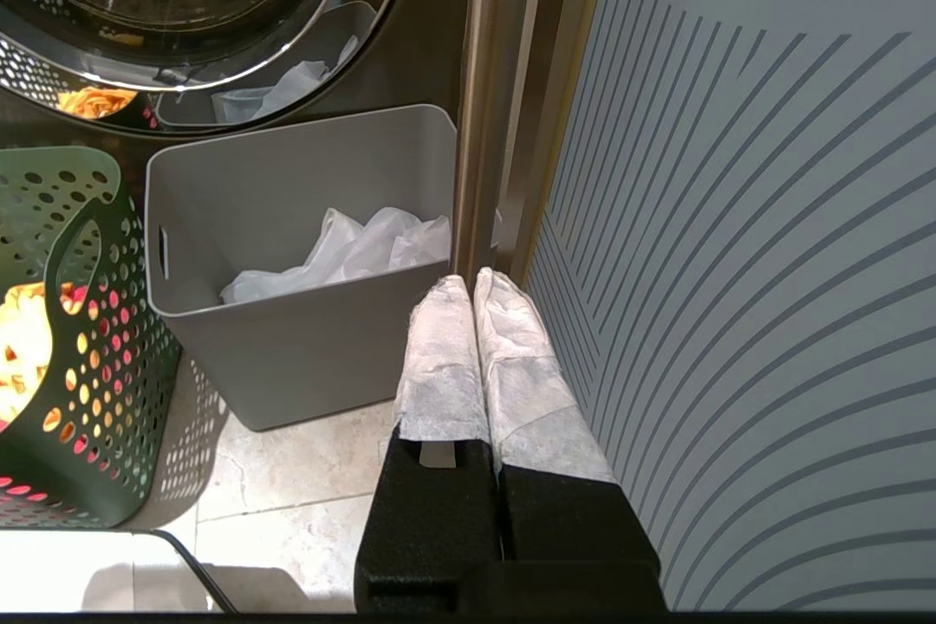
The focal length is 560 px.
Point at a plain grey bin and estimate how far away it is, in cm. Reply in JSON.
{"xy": [297, 352], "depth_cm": 62.1}
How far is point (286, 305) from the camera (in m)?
0.55
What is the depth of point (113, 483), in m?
0.62
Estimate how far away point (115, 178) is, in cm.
66.5
